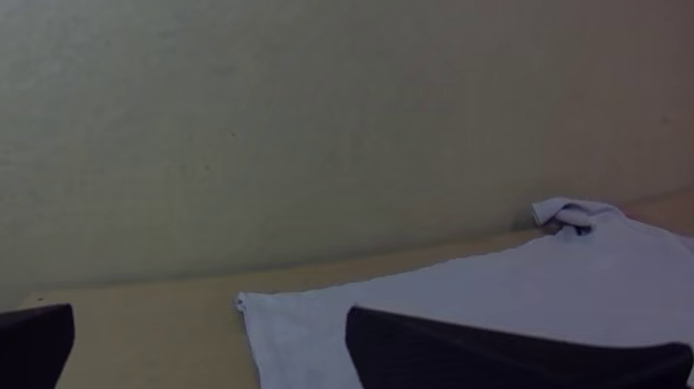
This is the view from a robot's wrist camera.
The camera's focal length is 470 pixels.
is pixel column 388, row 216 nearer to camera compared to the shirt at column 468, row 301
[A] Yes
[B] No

B

